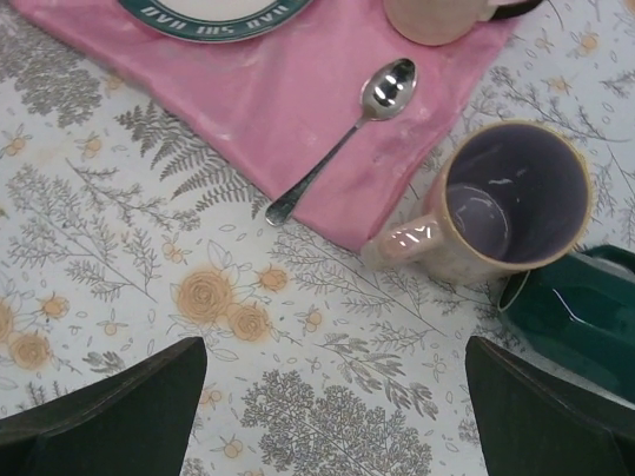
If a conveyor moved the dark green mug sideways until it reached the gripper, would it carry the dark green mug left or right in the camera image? left
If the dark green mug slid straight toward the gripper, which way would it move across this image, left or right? left
